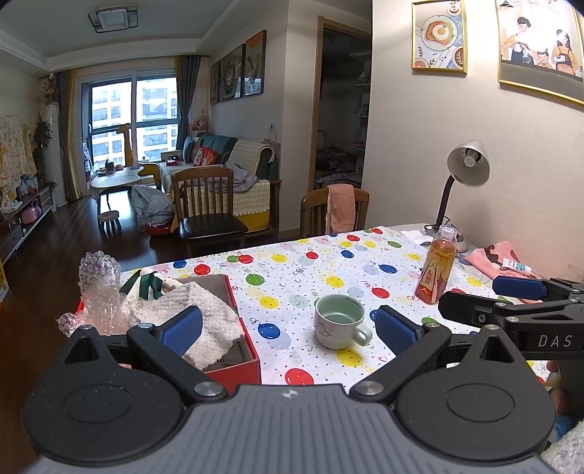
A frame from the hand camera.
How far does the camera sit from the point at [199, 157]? 340.5 centimetres
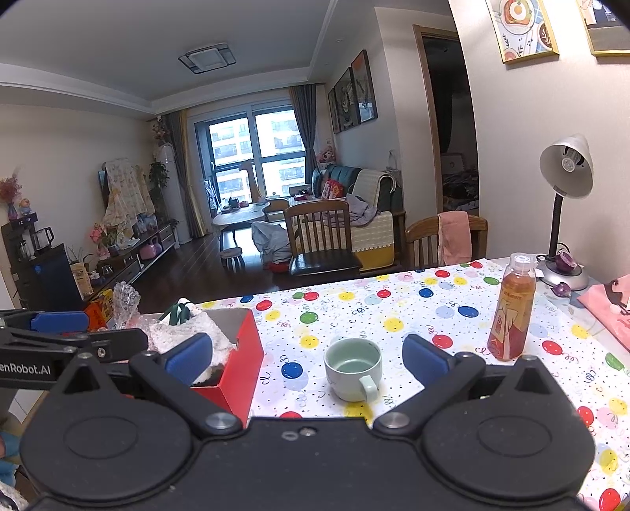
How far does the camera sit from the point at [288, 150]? 488.9 centimetres
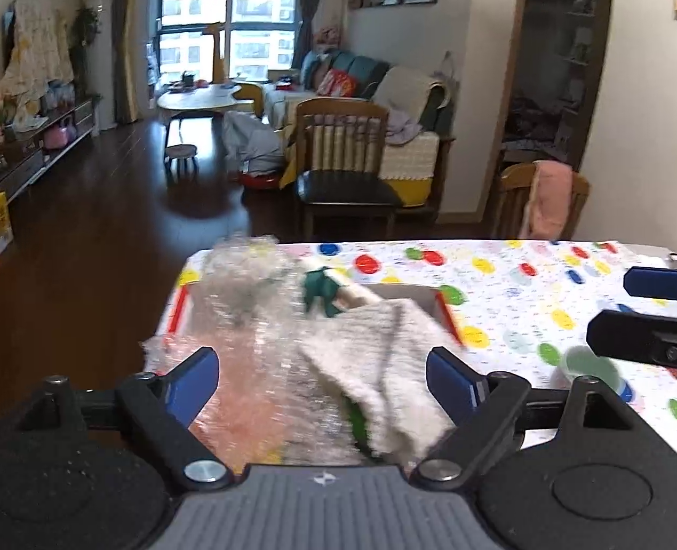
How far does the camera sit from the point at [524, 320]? 56.1 centimetres
